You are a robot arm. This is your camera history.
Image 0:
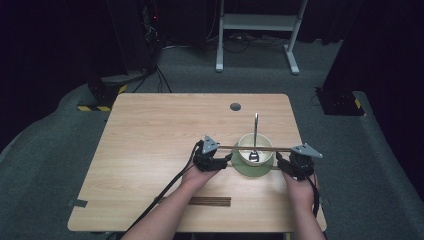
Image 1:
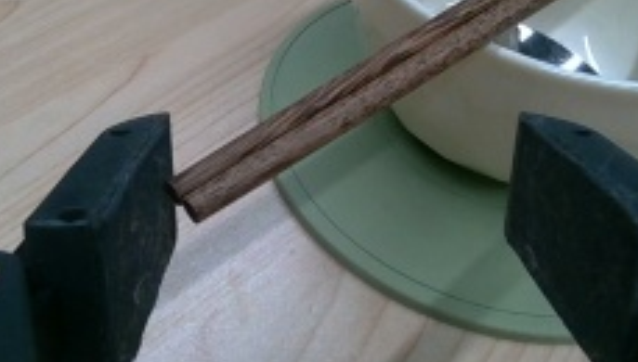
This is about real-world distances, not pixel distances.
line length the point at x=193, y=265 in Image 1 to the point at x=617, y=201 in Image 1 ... 11.9 centimetres
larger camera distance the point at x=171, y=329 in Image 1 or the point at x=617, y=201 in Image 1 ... the point at x=171, y=329 in Image 1
